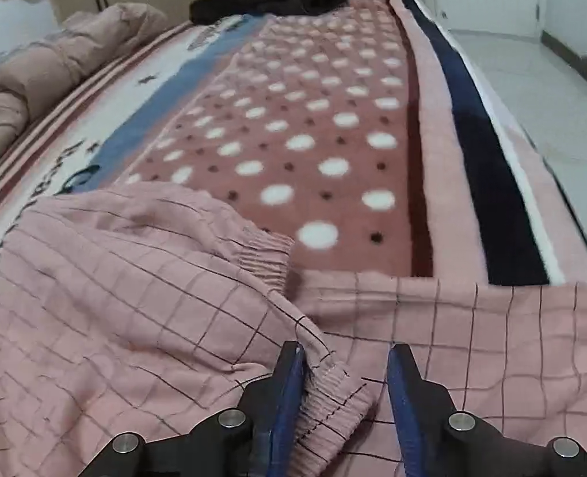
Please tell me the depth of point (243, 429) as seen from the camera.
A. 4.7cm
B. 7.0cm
B.
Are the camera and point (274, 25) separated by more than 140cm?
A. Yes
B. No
B.
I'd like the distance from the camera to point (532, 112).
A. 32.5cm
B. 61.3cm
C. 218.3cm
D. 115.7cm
D.
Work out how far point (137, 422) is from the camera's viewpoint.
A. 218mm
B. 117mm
B.
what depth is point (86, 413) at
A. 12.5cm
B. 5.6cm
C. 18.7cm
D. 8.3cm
A.
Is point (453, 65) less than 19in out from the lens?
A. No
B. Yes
B.
